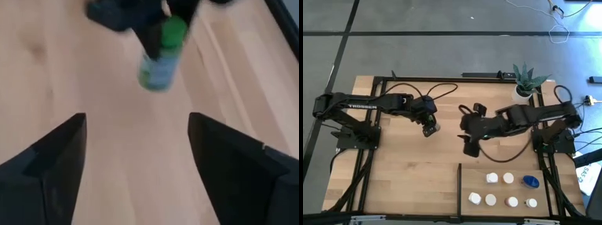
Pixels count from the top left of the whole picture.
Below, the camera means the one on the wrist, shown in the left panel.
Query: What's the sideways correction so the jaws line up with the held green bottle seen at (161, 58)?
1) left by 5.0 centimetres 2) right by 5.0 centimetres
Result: 2
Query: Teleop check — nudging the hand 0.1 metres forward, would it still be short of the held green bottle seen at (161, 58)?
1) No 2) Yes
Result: 2
